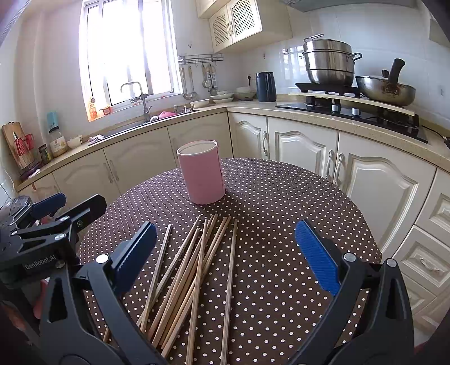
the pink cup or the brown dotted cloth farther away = The pink cup.
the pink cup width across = 3.0 inches.
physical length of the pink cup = 5.4 inches.
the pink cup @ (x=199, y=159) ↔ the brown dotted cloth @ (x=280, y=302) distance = 10.2 inches.
